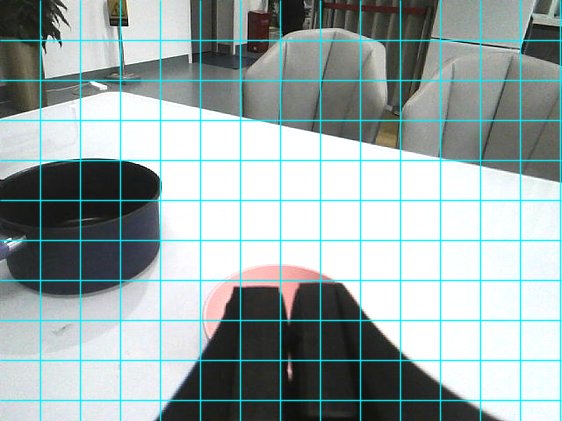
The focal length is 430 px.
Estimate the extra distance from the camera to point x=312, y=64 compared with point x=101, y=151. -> 64.3cm
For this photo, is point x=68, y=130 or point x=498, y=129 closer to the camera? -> Point x=68, y=130
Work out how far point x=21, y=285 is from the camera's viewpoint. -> 45.4cm
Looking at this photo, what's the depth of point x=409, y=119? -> 121.9cm
